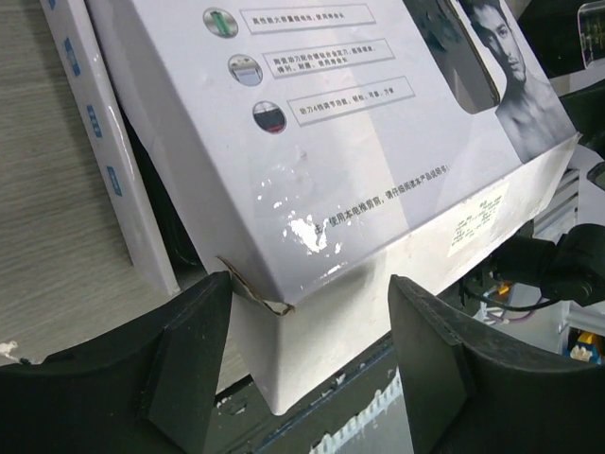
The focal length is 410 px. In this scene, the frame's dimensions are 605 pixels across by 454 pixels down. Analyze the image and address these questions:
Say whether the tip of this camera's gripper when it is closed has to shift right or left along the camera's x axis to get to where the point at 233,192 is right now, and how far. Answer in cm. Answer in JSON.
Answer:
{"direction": "left", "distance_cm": 2.3}

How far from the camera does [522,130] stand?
0.206 meters

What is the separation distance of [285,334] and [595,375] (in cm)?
10.3

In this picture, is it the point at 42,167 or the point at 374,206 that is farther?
the point at 42,167

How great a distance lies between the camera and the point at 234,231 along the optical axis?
134mm

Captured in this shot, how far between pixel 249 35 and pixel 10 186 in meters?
0.149

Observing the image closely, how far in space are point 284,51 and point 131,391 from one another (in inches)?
5.07

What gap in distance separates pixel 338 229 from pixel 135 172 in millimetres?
103

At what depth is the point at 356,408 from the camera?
408 millimetres

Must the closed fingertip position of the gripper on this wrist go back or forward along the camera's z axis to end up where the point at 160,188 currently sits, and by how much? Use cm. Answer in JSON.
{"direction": "forward", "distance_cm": 4.1}

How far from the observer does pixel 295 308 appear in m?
0.131

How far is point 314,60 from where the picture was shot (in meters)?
0.160

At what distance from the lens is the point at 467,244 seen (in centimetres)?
19.7

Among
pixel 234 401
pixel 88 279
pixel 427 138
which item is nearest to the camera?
pixel 427 138

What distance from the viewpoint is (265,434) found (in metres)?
0.340

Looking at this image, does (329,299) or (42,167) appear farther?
(42,167)

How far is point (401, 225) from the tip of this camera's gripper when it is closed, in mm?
40

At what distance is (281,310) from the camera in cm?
12.9

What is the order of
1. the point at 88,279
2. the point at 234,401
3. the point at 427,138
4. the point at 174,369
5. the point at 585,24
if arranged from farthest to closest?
the point at 585,24 → the point at 234,401 → the point at 88,279 → the point at 427,138 → the point at 174,369

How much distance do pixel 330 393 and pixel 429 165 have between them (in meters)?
0.283

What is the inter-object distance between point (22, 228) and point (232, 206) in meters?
0.149

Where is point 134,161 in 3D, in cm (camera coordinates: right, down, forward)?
(-7.6, -3.0, 18.7)

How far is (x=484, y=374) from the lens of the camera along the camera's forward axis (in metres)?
0.063

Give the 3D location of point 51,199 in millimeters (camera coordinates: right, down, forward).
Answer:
(-134, -15, 221)

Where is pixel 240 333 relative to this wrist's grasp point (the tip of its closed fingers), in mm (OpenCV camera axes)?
(-26, 22, 10)

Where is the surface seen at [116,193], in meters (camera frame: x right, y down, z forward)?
(-0.097, -0.018, 0.217)

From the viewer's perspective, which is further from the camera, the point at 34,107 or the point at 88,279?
the point at 88,279
